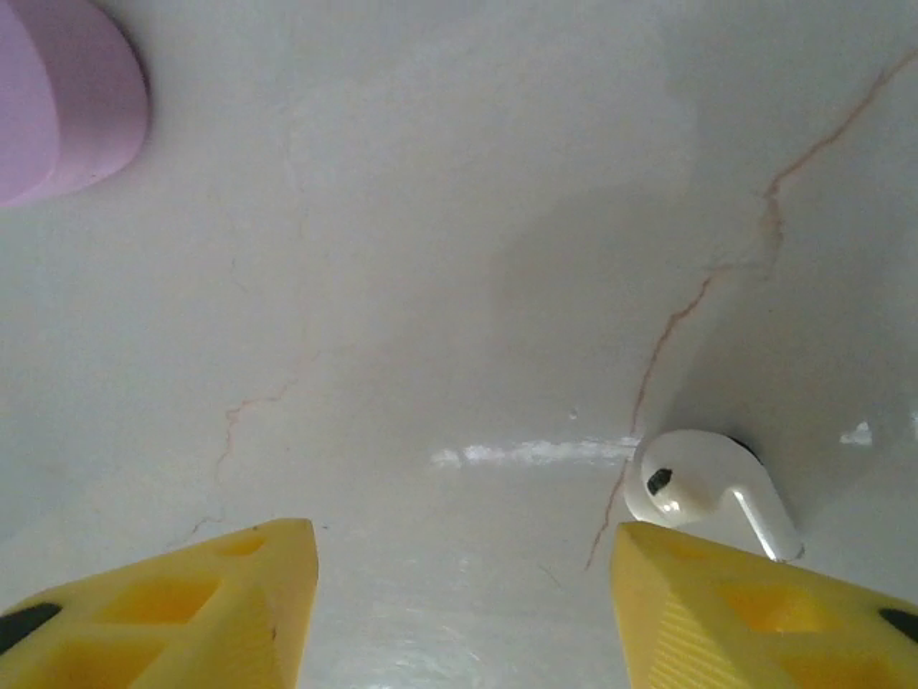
(1) In camera terms, does the TCP go up or down to point at the pink case near (58,101)?
Solution: Shift up, then it points at the pink case near (58,101).
(2) left shift needed to align gripper with the pink case near (58,101)?
Solution: yep
(3) Advance the TCP 10cm along its approach direction: would it remain short of the pink case near (58,101)?
Solution: nope
